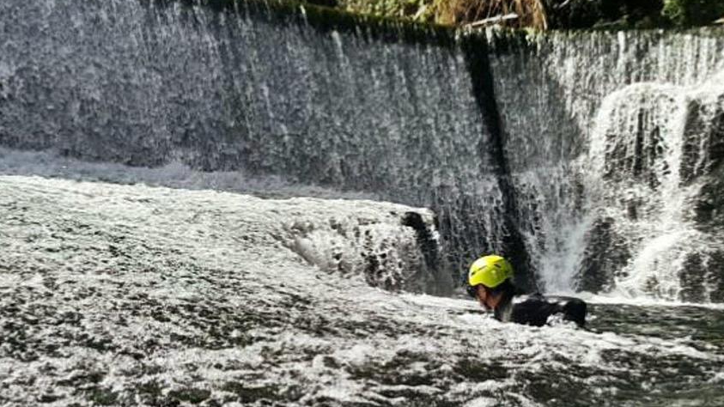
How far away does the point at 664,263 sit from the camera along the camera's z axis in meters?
11.7

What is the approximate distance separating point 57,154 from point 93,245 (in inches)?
183

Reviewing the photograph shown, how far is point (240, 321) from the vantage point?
5400mm

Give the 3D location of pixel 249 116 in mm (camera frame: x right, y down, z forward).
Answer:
(-1306, -1012, 12243)

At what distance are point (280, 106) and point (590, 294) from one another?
13.8 feet

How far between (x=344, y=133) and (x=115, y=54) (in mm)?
2892

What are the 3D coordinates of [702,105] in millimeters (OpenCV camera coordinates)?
(4004, -1155, 12377)

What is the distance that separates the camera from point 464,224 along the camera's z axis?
12.8 m

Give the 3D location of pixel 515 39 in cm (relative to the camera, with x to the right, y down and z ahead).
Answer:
(198, -210, 1356)

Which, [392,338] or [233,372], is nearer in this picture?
[233,372]

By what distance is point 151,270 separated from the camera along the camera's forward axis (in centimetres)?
615

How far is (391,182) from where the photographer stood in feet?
42.3

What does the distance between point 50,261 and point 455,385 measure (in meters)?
2.50

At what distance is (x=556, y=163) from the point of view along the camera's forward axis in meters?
13.5

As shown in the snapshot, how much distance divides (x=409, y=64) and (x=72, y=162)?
4.50 metres

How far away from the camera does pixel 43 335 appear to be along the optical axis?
4698 millimetres

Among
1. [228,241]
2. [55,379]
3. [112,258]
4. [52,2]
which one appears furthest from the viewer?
[52,2]

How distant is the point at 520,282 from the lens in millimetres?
12757

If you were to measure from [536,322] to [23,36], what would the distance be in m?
7.20

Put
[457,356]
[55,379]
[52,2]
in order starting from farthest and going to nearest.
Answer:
[52,2] → [457,356] → [55,379]

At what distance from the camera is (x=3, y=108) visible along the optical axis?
35.6 ft

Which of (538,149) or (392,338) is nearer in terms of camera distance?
(392,338)
